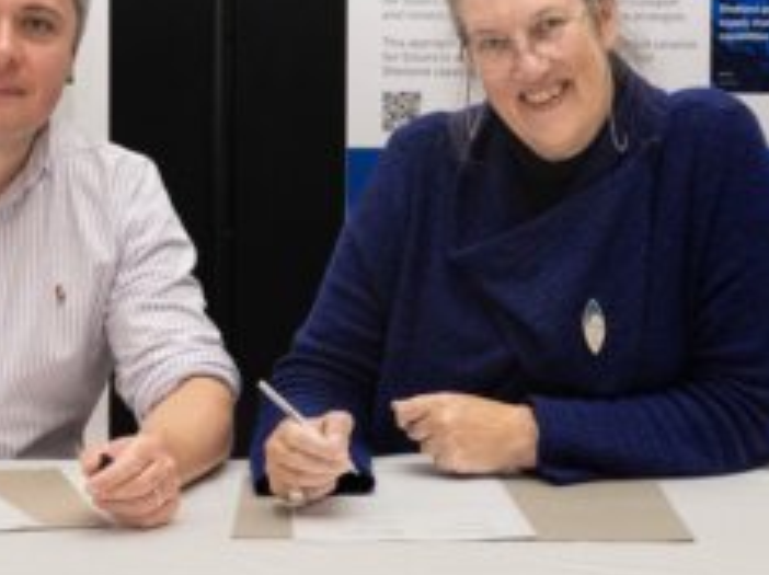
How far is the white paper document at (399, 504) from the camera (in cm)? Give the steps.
Edges: (292, 520), (529, 521)
Actual span ≈ 22.2 cm
Span in the image = √((529 − 292)² + (521 − 520)²) = 237 px
Focal length ≈ 1640 px
Distance = focal length × actual span ÷ span in the image = 1640 × 22.2 ÷ 237 = 153.6 cm
